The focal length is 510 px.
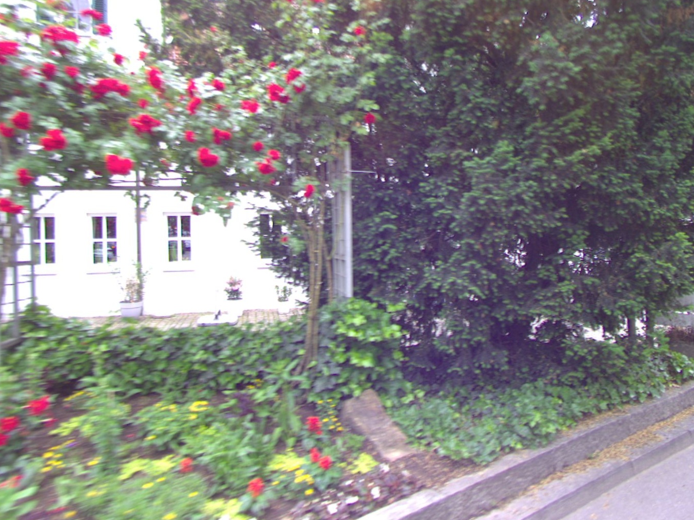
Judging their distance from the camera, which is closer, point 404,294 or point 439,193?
point 439,193

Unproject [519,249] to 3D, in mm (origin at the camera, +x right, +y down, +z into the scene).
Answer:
(1494, -85, 4413)

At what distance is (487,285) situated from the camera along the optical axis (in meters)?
3.55

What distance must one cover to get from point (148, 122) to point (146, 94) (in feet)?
0.73

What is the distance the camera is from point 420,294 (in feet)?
13.3

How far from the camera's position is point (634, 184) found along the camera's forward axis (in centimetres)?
343

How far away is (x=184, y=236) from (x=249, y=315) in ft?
8.40

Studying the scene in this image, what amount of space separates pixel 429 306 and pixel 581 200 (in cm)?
149

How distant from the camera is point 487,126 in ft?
11.4

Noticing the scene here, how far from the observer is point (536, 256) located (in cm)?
428

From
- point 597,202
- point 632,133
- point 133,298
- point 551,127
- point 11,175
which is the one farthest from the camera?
point 133,298

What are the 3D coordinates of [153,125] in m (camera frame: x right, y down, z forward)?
(-1.19, -0.80, 3.09)

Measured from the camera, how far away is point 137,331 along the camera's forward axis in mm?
10010

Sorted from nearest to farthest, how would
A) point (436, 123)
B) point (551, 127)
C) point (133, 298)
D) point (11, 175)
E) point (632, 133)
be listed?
point (11, 175) → point (551, 127) → point (632, 133) → point (436, 123) → point (133, 298)

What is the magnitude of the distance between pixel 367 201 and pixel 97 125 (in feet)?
6.54

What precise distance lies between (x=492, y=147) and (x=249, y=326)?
794 centimetres

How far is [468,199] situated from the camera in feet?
10.5

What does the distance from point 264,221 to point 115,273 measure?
747 cm

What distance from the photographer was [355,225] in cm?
398

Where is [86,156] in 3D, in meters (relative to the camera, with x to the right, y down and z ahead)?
(-1.60, -0.62, 3.10)

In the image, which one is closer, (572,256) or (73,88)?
(73,88)

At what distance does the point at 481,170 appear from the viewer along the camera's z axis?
3.03 m

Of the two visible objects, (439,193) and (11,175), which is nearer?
(11,175)
